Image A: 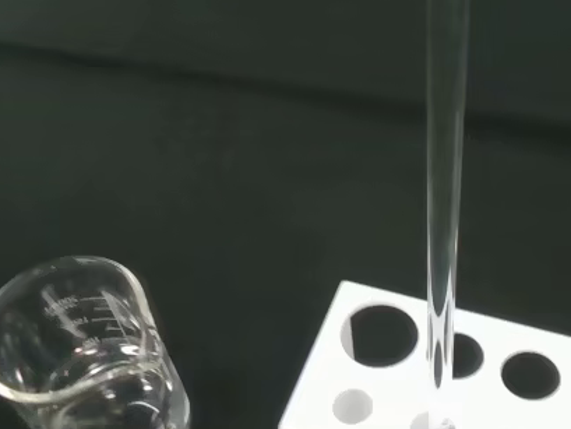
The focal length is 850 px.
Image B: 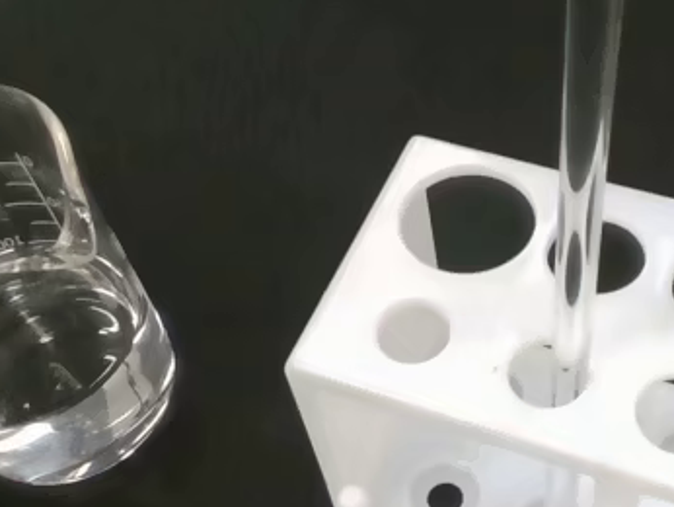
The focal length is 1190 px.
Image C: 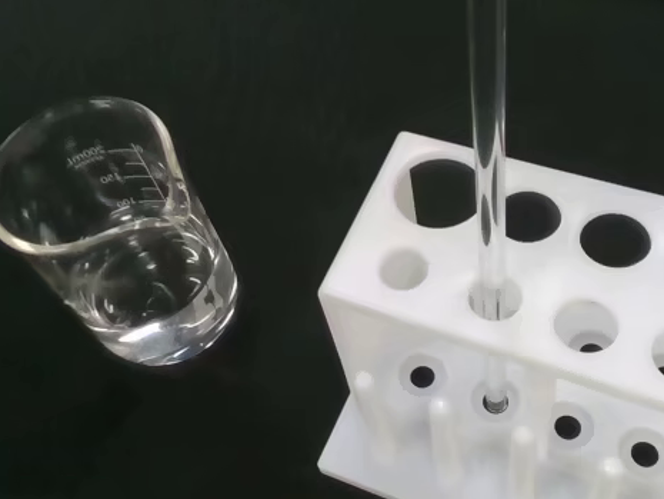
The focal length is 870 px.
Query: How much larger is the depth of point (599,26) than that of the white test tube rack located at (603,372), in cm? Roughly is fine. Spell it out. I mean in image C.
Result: nineteen centimetres
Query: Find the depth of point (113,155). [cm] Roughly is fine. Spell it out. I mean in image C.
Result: thirty-five centimetres
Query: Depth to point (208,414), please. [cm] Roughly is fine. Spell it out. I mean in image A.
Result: forty-two centimetres
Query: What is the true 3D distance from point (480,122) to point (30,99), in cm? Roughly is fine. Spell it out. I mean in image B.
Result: sixteen centimetres
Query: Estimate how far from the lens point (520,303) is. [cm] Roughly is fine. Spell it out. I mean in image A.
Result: forty-four centimetres
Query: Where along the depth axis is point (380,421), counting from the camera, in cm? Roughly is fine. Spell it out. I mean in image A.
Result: thirty-one centimetres
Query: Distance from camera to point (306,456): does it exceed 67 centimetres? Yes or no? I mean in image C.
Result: no
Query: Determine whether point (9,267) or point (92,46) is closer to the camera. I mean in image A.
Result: point (9,267)
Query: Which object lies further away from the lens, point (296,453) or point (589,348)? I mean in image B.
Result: point (296,453)
